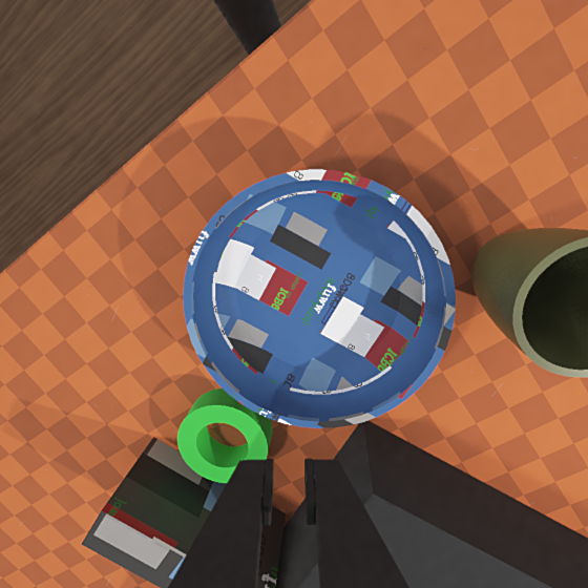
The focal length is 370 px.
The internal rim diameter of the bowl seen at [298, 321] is 0.119 m.
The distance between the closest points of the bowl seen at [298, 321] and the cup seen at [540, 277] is 0.012 m.
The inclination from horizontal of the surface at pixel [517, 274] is 89°.
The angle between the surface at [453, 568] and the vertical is 90°.
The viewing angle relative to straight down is 17°.
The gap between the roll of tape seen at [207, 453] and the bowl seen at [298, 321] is 0.018 m.
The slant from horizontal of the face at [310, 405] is 72°.
